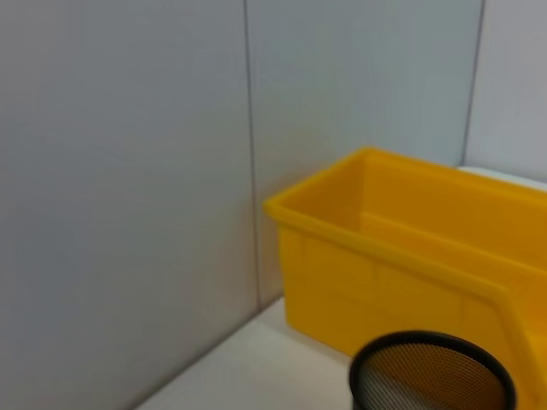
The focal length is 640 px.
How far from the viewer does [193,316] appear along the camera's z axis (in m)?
0.491

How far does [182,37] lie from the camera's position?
0.406 m

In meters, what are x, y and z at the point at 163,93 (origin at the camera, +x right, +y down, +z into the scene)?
(-0.069, -0.070, 0.405)

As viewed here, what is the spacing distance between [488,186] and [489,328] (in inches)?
5.60

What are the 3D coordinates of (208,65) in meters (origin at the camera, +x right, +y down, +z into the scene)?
(-0.043, -0.093, 0.429)

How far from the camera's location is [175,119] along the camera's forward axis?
1.376ft

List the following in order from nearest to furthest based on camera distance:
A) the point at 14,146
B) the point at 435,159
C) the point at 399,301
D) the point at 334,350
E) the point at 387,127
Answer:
the point at 14,146 → the point at 399,301 → the point at 334,350 → the point at 387,127 → the point at 435,159

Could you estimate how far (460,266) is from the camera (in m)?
0.536

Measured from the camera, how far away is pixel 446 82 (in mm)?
737

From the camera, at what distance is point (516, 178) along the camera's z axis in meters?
0.794

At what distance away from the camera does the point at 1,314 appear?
13.94 inches

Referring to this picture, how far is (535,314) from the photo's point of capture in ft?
1.657

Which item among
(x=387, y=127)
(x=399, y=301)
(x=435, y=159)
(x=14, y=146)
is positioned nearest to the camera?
(x=14, y=146)

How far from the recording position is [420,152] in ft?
2.408

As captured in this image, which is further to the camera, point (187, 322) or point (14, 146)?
point (187, 322)

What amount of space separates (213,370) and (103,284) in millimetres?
131

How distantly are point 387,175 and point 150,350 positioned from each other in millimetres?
245

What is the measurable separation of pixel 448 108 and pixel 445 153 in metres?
0.057

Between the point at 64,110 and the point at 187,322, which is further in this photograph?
the point at 187,322

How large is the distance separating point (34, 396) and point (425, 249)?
1.080ft

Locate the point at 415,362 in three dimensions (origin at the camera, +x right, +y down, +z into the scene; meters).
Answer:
(0.081, 0.091, 0.374)

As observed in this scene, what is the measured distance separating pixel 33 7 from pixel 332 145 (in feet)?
1.026

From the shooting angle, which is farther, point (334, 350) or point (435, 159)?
point (435, 159)
